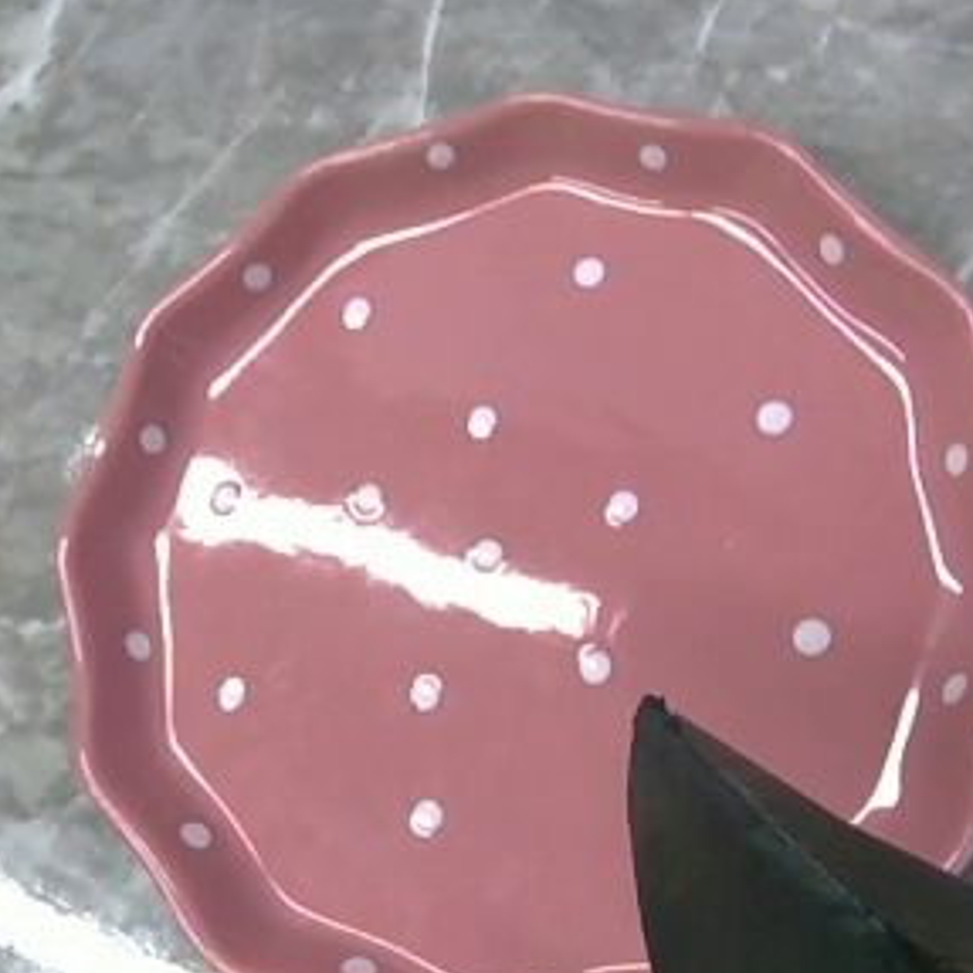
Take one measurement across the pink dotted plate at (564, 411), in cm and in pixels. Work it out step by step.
True size ≈ 19.2 cm
Edge pixels: (134, 841), (968, 301)
Apparent size = √((968 − 134)² + (841 − 301)²) = 994 px
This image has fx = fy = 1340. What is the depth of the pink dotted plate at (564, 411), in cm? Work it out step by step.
Depth = focal length × true size / apparent size = 1340 × 19.2 / 994 = 25.9 cm
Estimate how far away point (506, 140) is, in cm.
28.2
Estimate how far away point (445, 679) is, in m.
0.276
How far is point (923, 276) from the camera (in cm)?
24.2
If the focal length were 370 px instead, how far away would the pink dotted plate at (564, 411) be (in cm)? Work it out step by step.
Depth = focal length × true size / apparent size = 370 × 19.2 / 994 = 7.1 cm
